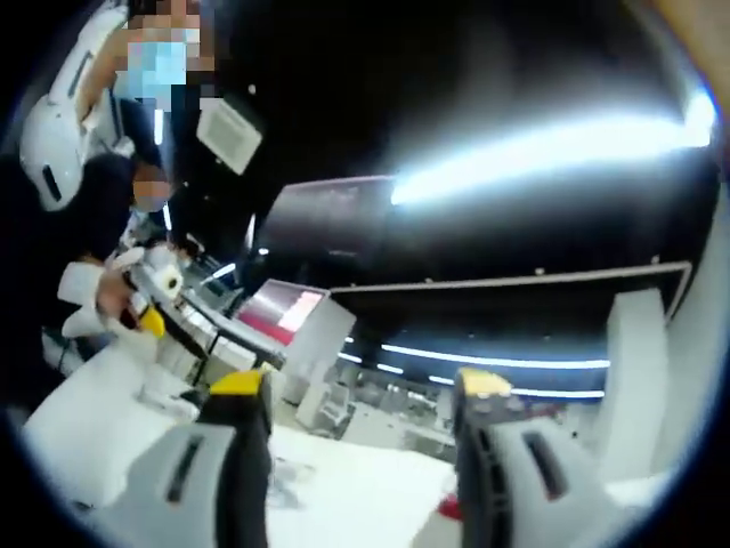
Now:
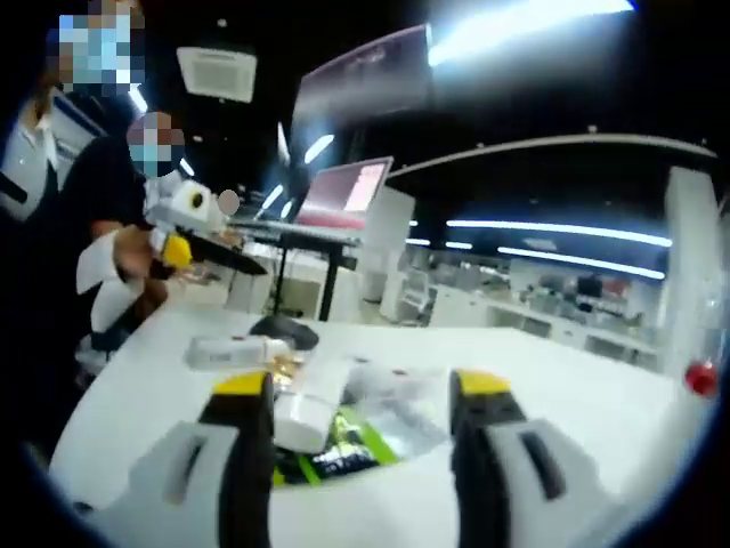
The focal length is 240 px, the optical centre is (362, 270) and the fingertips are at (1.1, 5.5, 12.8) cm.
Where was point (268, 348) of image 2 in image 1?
[191, 413]
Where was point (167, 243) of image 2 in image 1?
[146, 312]
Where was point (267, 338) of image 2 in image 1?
[192, 405]
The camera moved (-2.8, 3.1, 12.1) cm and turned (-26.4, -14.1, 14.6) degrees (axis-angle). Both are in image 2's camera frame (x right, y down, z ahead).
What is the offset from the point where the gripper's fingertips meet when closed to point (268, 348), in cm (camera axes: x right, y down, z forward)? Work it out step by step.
Same point in image 1: (191, 413)
Lens distortion: too large to triangulate
Depth by eye ≈ 24.2 cm
Right of the camera ≈ -10.5 cm
Down from the camera ≈ 8.7 cm
From the fingertips = (right, down, depth) - fingertips = (-10.5, 8.7, 24.2) - (1.1, 5.5, 12.8) = (-11.6, 3.2, 11.4) cm
Between the fingers? no
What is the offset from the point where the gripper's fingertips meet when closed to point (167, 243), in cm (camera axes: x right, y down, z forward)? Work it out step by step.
Same point in image 1: (146, 312)
Lens distortion: too large to triangulate
Depth by eye ≈ 18.9 cm
Right of the camera ≈ -20.6 cm
Down from the camera ≈ -2.8 cm
From the fingertips = (right, down, depth) - fingertips = (-20.6, -2.8, 18.9) - (1.1, 5.5, 12.8) = (-21.7, -8.3, 6.1) cm
Between the fingers? no
